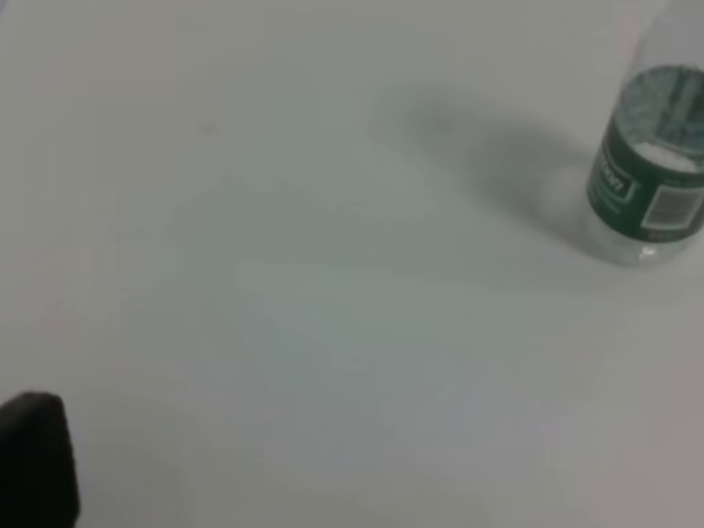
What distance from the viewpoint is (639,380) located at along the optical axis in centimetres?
39.8

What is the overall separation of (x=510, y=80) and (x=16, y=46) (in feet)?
1.068

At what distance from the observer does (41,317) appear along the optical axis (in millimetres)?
428

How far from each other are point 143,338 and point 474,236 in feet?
0.603

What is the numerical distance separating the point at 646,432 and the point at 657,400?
0.71 inches

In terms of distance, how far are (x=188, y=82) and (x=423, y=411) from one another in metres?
0.270

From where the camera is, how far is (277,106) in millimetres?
514

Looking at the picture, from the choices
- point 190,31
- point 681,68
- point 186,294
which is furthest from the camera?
point 190,31

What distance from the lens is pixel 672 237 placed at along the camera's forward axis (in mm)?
408

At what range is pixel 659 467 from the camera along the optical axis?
372 millimetres

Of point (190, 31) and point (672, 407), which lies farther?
point (190, 31)

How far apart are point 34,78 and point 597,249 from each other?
0.366 meters

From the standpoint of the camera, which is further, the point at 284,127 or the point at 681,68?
the point at 284,127

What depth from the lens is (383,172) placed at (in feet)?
1.576

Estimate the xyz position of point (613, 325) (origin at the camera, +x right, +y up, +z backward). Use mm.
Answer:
(132, -31, -416)

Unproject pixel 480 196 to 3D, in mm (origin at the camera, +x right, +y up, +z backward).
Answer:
(73, 38, -468)

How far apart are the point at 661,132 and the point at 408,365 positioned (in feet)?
0.519

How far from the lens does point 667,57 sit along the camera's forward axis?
34.1 cm

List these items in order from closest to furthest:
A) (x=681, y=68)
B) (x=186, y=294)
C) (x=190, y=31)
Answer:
(x=681, y=68)
(x=186, y=294)
(x=190, y=31)

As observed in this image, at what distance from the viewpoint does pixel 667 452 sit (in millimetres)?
376

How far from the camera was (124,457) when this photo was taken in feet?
1.253

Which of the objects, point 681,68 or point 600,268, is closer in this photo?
point 681,68

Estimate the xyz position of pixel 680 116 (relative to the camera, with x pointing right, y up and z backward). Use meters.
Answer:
(0.138, 0.062, -0.348)
